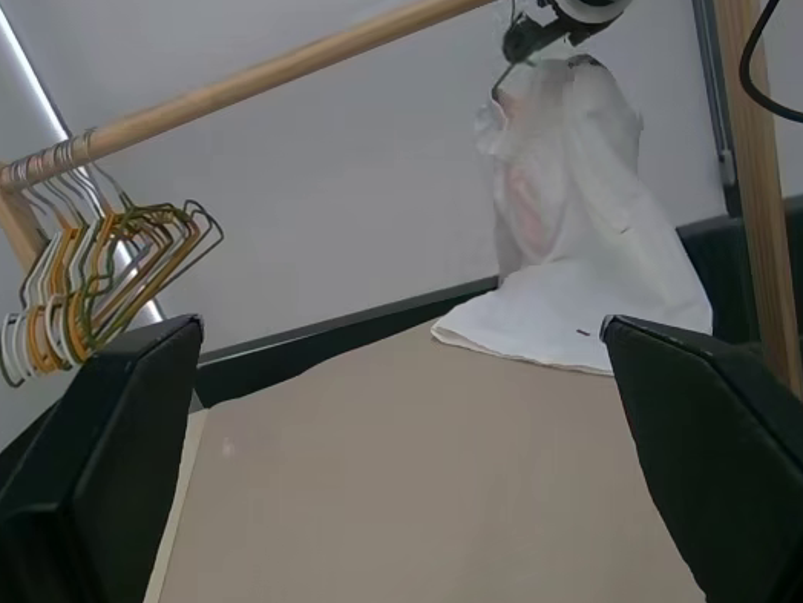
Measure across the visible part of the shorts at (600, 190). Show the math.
Physical size ≈ 24.3 cm
Endpoints: (563, 367), (621, 94)
Size in pixels = √((621 - 563)² + (367 - 94)²) = 279 px
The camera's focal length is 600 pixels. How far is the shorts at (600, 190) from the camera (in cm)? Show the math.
Depth = focal length · physical size / size in pixels = 600 · 24.3 / 279 = 52.3 cm
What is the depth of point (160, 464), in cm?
8.0
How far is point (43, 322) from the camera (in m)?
0.55
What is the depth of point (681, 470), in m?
0.08
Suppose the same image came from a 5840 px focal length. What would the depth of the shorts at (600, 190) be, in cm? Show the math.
Depth = focal length · physical size / size in pixels = 5840 · 24.3 / 279 = 508.6 cm
